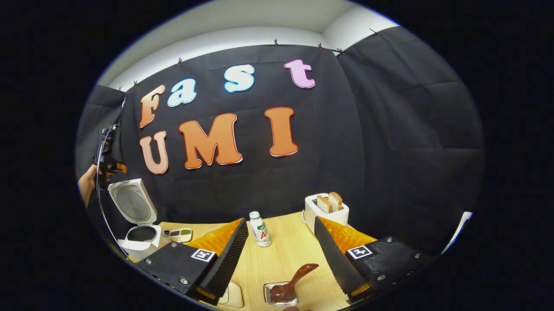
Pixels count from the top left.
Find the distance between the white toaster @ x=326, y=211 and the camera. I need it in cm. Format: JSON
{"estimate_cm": 44}
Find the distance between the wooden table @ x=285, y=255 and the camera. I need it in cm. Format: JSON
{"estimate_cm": 39}
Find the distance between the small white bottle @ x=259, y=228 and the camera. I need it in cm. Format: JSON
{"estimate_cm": 44}
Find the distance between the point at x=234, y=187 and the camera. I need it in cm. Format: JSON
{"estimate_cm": 74}
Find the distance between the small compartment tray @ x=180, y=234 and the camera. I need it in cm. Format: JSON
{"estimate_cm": 51}
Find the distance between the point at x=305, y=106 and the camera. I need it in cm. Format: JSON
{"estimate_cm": 76}
